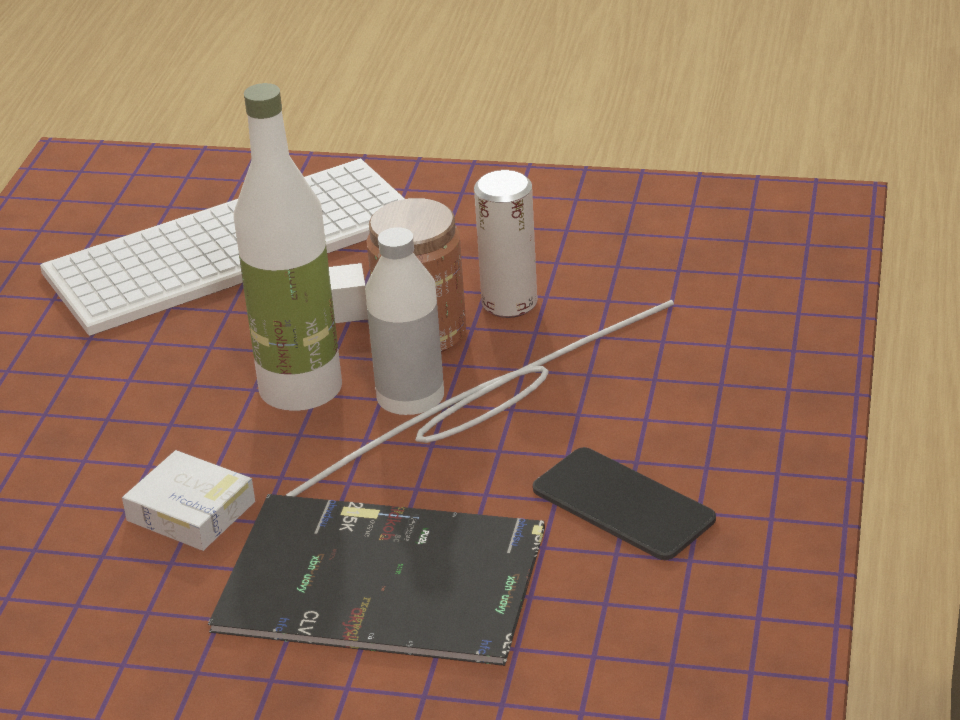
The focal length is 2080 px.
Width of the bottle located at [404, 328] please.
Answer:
My estimate is 0.06 m.
